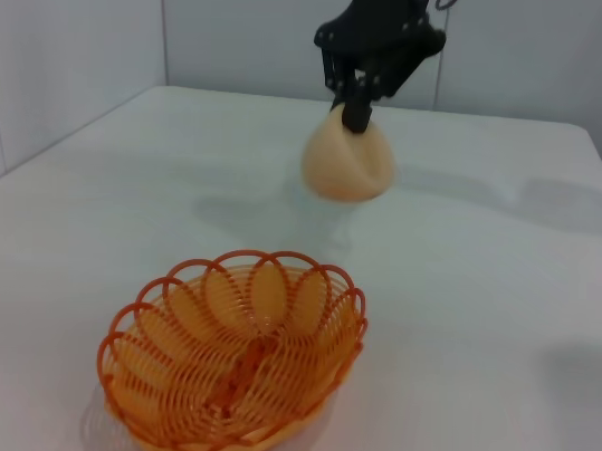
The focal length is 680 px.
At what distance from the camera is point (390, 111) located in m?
0.867

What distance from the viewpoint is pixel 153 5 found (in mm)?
851

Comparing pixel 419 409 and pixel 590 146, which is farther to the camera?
pixel 590 146

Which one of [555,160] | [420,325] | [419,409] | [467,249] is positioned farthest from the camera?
[555,160]

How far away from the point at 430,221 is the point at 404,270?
94 millimetres

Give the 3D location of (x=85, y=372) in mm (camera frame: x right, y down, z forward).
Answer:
(-121, 83, 379)

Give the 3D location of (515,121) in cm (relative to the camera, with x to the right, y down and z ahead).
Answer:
(26.2, -12.8, 85.2)

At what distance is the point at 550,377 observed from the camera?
1.316 feet

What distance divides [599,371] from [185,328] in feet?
0.796

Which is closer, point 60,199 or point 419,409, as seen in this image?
point 419,409

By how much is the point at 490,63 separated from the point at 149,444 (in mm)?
690

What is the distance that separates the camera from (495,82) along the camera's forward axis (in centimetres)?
85.1

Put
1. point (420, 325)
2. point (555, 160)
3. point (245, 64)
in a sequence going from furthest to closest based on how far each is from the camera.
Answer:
point (245, 64) → point (555, 160) → point (420, 325)

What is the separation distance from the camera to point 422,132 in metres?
0.798

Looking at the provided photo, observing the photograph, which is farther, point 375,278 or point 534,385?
point 375,278

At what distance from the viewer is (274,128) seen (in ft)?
2.568

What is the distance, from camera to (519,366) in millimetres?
408

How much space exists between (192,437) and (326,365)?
83mm

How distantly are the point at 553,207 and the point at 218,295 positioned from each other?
1.165ft

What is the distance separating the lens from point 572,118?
853 millimetres

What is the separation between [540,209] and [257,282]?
1.034 feet

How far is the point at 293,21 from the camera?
33.53 inches

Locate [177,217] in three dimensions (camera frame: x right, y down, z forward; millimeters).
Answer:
(-103, -7, 562)
